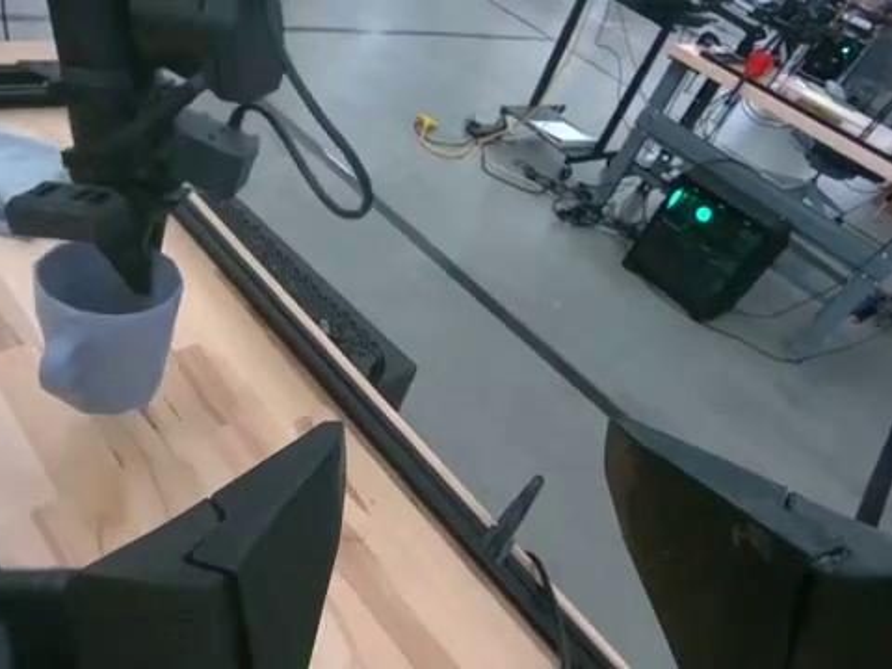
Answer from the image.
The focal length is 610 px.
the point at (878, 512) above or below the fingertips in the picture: below
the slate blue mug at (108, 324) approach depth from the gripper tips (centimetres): 25
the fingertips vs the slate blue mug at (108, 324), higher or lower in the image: lower
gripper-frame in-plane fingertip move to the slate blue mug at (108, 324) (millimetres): left: 198, then down: 64
